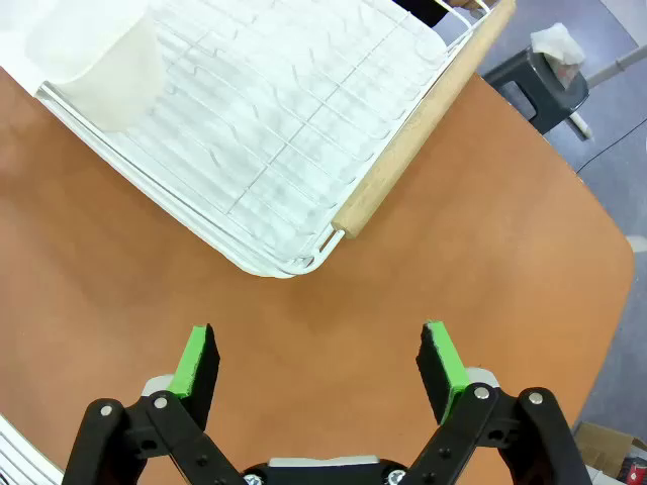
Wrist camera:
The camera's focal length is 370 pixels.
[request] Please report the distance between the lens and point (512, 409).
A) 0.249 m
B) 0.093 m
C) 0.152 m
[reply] B) 0.093 m
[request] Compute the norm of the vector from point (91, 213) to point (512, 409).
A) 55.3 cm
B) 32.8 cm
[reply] B) 32.8 cm
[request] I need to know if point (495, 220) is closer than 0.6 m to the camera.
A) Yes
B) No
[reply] A) Yes
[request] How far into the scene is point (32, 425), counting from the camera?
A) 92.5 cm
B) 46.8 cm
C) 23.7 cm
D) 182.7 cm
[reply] C) 23.7 cm
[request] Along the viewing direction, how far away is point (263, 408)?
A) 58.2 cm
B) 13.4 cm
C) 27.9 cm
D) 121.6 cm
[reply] C) 27.9 cm
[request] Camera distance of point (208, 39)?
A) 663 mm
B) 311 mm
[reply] B) 311 mm
